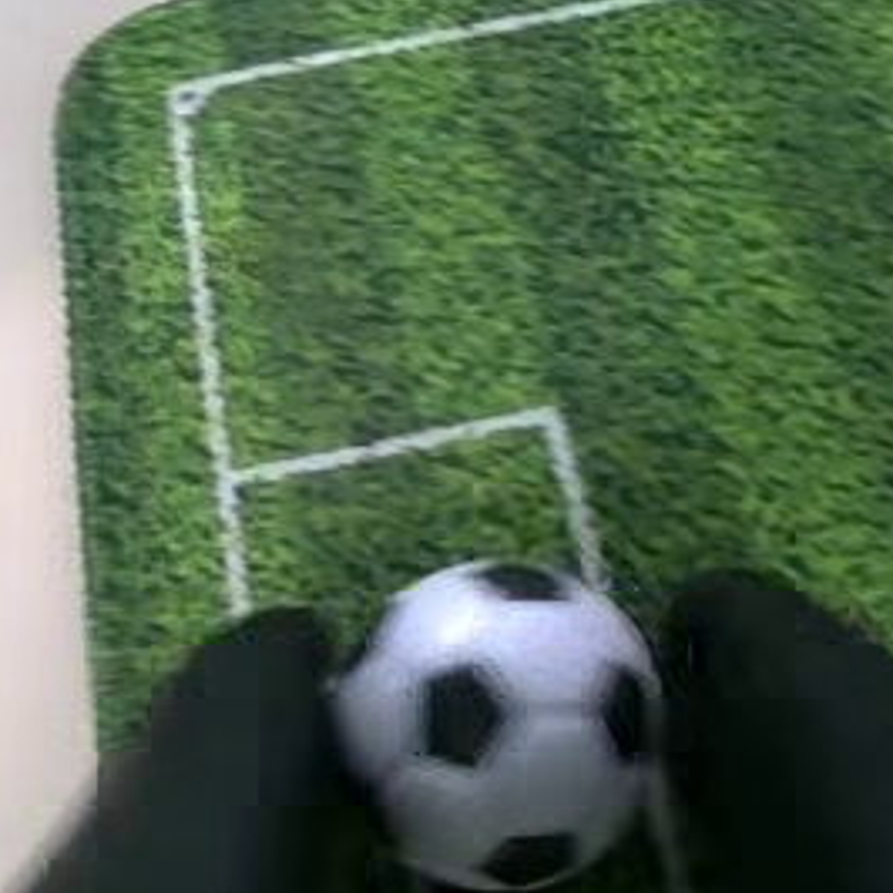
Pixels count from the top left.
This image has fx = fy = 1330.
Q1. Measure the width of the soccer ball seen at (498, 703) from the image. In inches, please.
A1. About 0.8 inches across.

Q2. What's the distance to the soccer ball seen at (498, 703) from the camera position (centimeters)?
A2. Roughly 8.2 centimeters.

